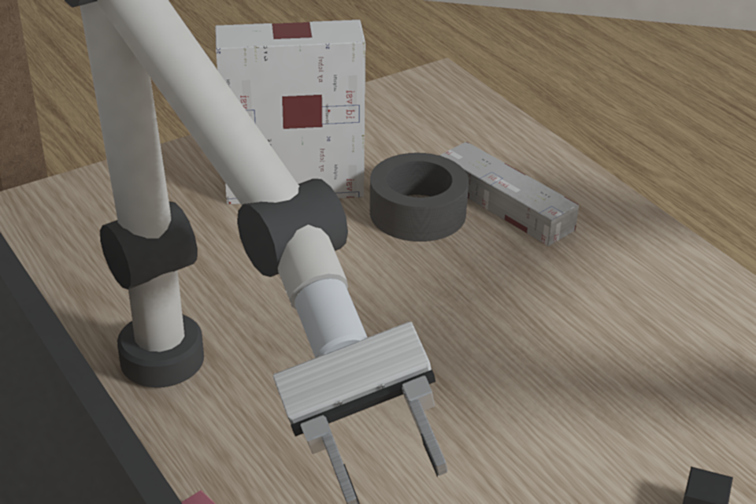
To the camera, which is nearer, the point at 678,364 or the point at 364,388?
the point at 364,388

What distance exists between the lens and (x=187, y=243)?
1140mm

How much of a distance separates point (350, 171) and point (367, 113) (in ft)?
0.665

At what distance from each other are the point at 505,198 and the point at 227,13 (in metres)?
2.367

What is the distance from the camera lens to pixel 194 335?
48.01 inches

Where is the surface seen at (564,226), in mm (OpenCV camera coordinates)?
(210, -29, 1406)

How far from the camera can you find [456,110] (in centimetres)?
164.2

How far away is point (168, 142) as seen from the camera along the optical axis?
5.144 ft

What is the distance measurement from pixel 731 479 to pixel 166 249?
0.538m

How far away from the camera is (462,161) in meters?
1.475

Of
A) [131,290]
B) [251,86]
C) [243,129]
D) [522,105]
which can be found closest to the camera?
[243,129]

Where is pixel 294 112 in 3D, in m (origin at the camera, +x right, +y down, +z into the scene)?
(-0.093, -0.157, 1.397)

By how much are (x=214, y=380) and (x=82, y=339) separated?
6.02 inches

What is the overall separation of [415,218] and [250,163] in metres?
0.419

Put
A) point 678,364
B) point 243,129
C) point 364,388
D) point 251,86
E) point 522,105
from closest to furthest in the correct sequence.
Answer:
point 364,388
point 243,129
point 678,364
point 251,86
point 522,105

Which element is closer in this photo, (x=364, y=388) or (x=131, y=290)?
(x=364, y=388)

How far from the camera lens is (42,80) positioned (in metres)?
3.298

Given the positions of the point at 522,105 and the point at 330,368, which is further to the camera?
the point at 522,105

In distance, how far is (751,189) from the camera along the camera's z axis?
2931 mm

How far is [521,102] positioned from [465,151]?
179.1cm

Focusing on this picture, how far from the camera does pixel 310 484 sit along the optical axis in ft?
3.648

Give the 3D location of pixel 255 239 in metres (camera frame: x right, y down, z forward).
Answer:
(-0.099, -0.011, 1.008)

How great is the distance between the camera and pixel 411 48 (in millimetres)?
3474
